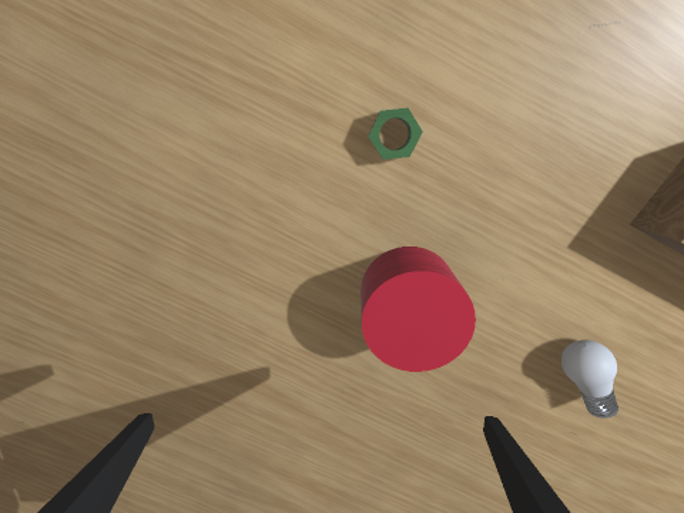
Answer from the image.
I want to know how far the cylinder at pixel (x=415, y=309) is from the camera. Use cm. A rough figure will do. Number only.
15
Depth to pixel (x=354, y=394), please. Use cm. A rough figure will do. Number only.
21
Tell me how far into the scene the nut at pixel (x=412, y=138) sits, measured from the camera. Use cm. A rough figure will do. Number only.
15
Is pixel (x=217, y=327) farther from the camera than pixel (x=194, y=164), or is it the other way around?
pixel (x=217, y=327)
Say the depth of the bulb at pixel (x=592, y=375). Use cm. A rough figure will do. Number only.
17
